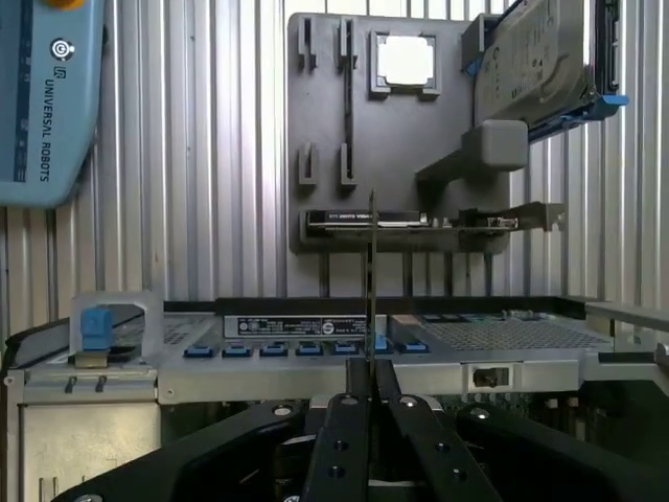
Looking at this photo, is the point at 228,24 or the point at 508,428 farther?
the point at 228,24

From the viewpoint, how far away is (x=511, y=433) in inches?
3.67

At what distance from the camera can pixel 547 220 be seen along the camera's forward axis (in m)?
0.269

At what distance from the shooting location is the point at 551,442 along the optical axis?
88 mm

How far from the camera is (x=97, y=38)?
32.3 cm

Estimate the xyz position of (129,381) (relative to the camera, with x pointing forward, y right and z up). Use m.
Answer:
(0.204, -0.102, -0.063)

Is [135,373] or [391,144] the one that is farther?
[391,144]

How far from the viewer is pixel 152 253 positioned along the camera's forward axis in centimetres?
36.4

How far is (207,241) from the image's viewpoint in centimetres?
36.9

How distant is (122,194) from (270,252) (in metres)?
0.140

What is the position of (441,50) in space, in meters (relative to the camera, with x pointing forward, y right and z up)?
(0.371, 0.098, 0.186)

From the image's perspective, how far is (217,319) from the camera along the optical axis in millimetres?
349

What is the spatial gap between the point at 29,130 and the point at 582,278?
510 mm

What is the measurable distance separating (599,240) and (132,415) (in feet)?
1.420

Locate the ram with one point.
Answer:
(371, 283)

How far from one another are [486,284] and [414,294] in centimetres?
7.2

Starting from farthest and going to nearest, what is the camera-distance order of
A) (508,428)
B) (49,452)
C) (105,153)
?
(105,153), (49,452), (508,428)

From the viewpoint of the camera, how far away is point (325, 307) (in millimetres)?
368
